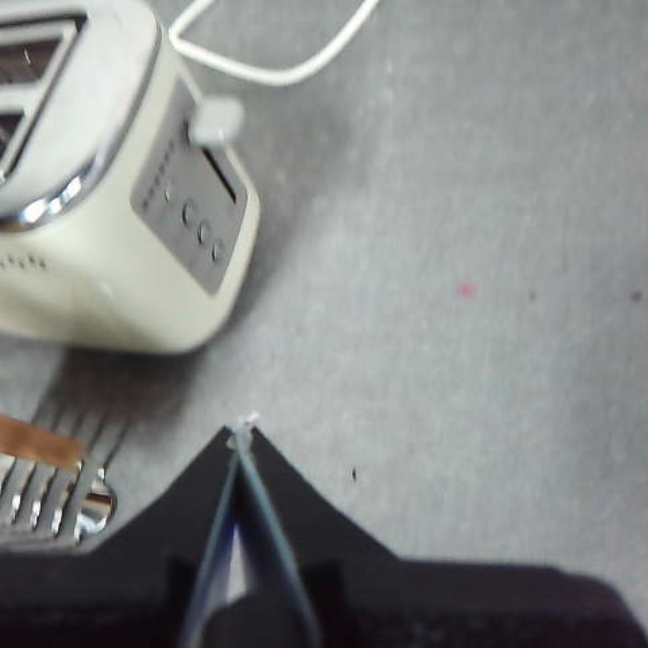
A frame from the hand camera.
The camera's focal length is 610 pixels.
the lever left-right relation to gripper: Left.
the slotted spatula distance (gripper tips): 0.34 metres.
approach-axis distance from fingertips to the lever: 0.22 metres.
